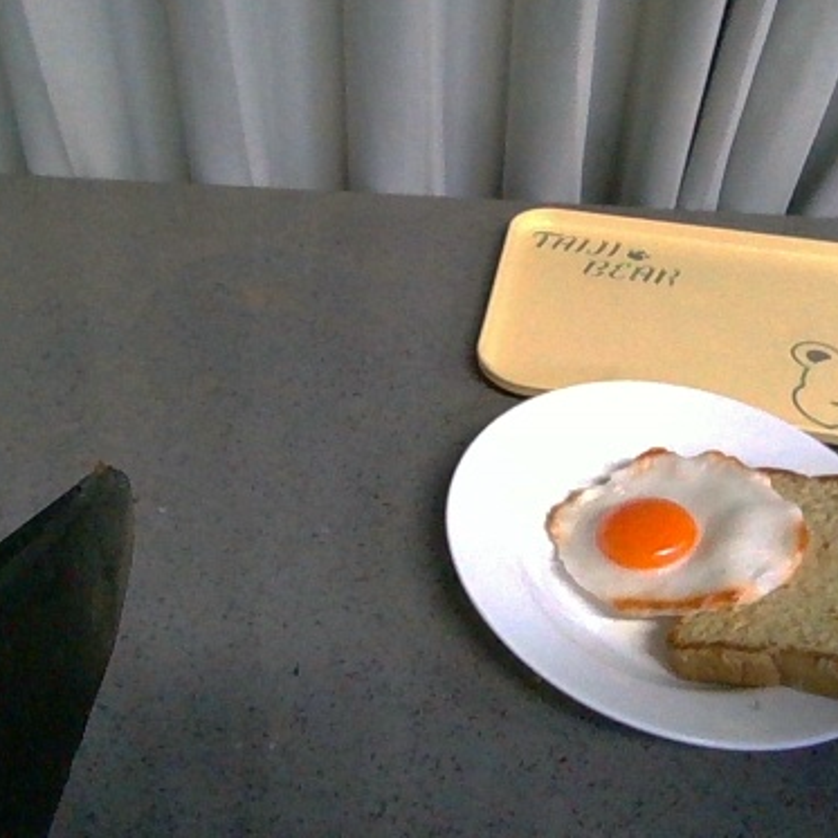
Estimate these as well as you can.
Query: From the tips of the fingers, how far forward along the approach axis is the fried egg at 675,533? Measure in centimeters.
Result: It's 21.0cm.
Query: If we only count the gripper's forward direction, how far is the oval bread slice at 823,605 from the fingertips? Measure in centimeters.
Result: 16.0cm.
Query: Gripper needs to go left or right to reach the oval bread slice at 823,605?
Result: Pretty sure it's right.
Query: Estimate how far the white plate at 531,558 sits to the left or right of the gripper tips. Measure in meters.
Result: Something like 0.047m to the right.
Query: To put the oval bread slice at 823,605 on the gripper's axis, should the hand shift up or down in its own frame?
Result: It's down.
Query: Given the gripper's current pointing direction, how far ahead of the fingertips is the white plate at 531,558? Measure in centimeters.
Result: About 21.4cm.
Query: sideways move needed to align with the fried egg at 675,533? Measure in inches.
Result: Probably 4.3in to the right.
